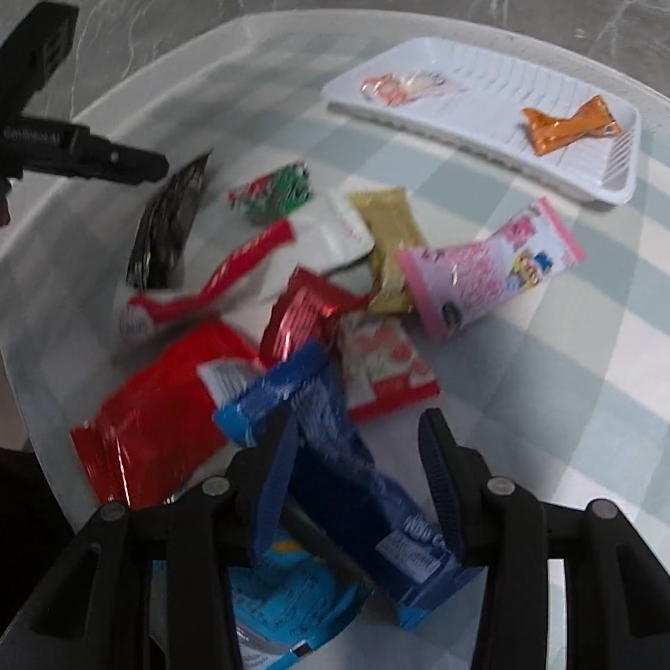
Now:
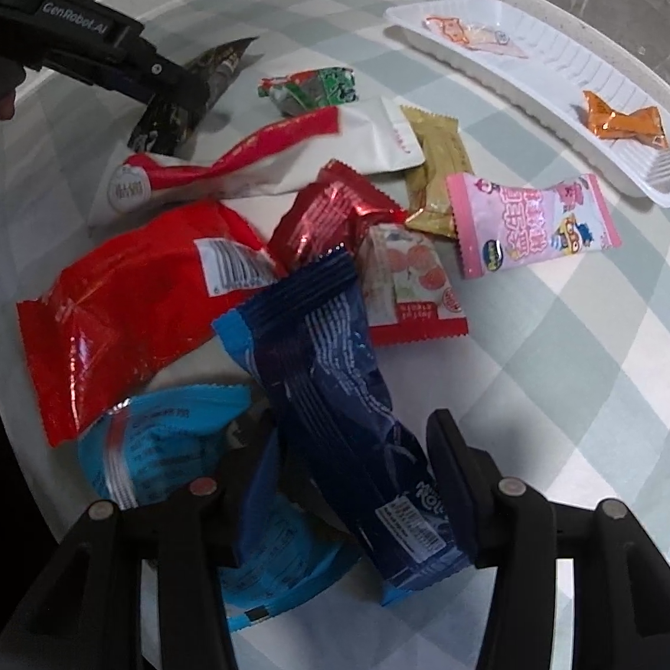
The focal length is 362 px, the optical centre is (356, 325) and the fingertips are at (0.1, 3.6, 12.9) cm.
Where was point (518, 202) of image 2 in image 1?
[465, 260]
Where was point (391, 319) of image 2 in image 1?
[369, 397]
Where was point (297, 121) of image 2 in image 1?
[257, 240]
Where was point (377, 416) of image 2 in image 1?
[363, 472]
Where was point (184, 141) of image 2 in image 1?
[173, 268]
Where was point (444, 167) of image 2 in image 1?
[393, 246]
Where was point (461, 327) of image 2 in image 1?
[434, 388]
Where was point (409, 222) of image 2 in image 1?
[371, 306]
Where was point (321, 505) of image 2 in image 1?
[333, 549]
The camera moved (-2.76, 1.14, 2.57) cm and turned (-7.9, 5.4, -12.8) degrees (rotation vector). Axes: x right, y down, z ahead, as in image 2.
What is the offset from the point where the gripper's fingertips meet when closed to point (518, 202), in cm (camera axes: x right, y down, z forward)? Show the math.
Match in image 1: (465, 260)
Lens distortion: too large to triangulate
Estimated depth ≈ 14.9 cm
Right of the camera ≈ 7.6 cm
Down from the camera ≈ -5.7 cm
From the fingertips = (right, down, depth) - fingertips = (7.6, -5.7, 14.9) - (0.1, 3.6, 12.9) = (7.5, -9.3, 2.0) cm
Would closing now pinch that exact spot? no
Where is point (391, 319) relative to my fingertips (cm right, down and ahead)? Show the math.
Match in image 1: (369, 397)
Lens distortion: small
Without the rotation = (369, 397) rotated by (7.9, -5.4, 12.8) degrees = (325, 344)
Shift in x = 325 - 391 = -66 px
Pixels from centre = 325 - 356 = -31 px
Depth = (focal length · move right - pixels from centre · move ahead) / shift = (362 · (-2.76) - (-31) · 2.57) / (-66) = (-999.12 - (-79.67)) / (-66) = -919.45 / (-66) = 13.9 cm
Right of the camera = (x - centre x) · depth / focal length = (391 - 356) · 13.9 / 362 = 1.3 cm
Down from the camera = (y - centre y) · depth / focal length = (319 - 325) · 13.9 / 362 = -0.2 cm
From the fingertips = (right, down, depth) - fingertips = (1.3, -0.2, 13.9) - (0.1, 3.6, 12.9) = (1.2, -3.8, 1.0) cm
Would closing now pinch that exact spot? no
